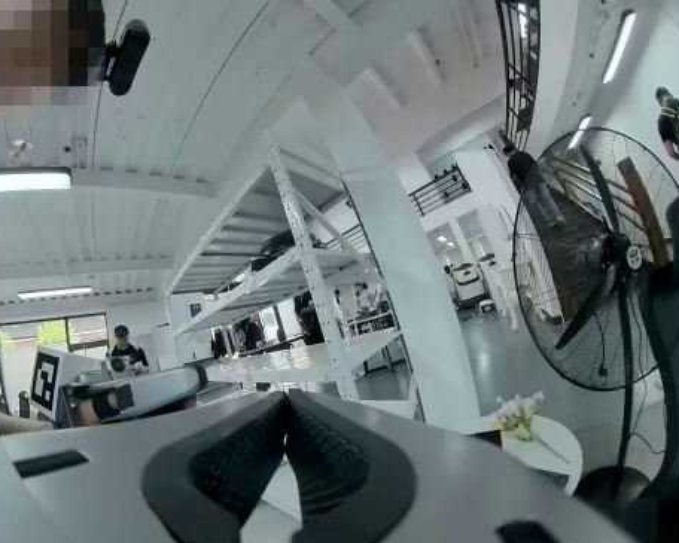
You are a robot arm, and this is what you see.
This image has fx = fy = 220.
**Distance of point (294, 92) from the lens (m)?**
1.349 m

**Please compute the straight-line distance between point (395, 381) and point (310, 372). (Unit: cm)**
212.9 cm

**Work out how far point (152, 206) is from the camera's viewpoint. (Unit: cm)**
192.1 cm

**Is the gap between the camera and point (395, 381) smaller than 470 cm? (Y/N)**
Y

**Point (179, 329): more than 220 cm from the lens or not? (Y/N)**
N

